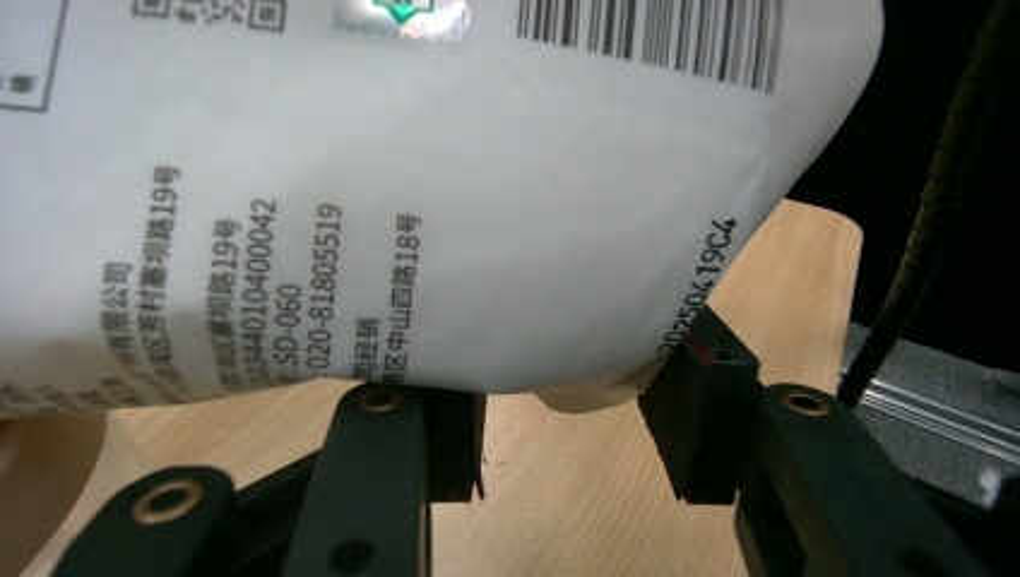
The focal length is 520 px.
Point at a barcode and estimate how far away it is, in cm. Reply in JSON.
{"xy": [710, 39], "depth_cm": 5.7}
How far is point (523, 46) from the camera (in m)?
0.056
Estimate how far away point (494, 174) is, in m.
0.057
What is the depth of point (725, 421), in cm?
7.3
